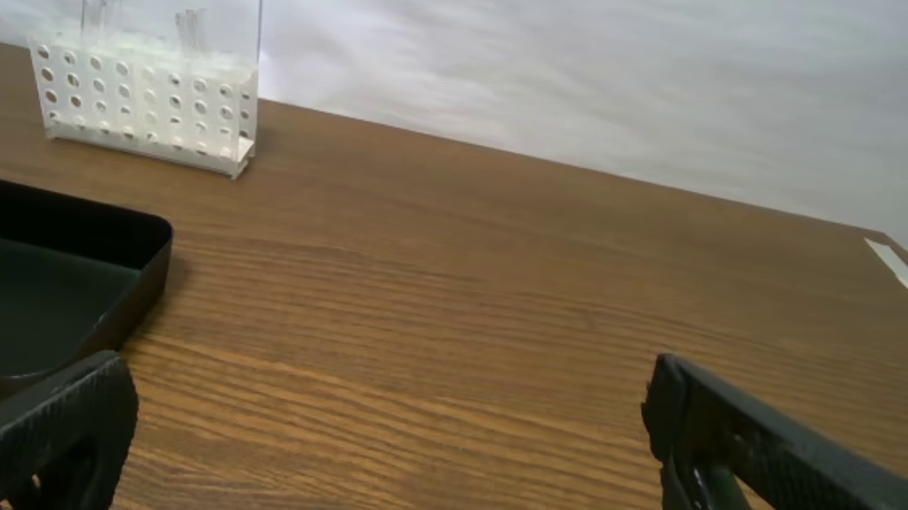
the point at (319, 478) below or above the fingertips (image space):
below
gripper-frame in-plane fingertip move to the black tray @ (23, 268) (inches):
left: 9.3 and down: 4.3
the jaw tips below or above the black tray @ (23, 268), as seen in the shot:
below
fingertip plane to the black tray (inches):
8.0
